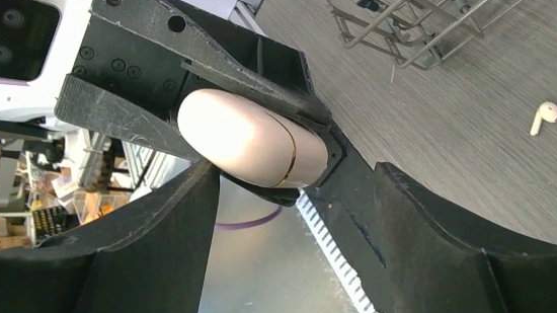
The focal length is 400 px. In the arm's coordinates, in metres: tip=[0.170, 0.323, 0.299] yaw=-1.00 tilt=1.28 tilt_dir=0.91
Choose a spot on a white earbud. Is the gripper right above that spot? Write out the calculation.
White earbud: at (549, 112)
Where the gripper would land: (294, 170)
Offset right in the picture ≈ 0.018 m
Offset up in the picture ≈ 0.072 m
Picture right, in the arm's axes = (cos(yaw), sin(yaw)) = (cos(-1.00), sin(-1.00)) = (0.540, -0.841)
Picture up, in the arm's axes = (-sin(yaw), cos(yaw)) = (0.841, 0.540)
Move = offset right × picture right + offset up × picture up = 0.018 × (0.540, -0.841) + 0.072 × (0.841, 0.540) = (0.070, 0.024) m
Target = tip + move = (0.170, 0.323) + (0.070, 0.024) = (0.240, 0.347) m
Distance to move = √(0.070² + 0.024²) = 0.074 m
Lined up (within 0.02 m)? 0.074 ≥ 0.02, so no
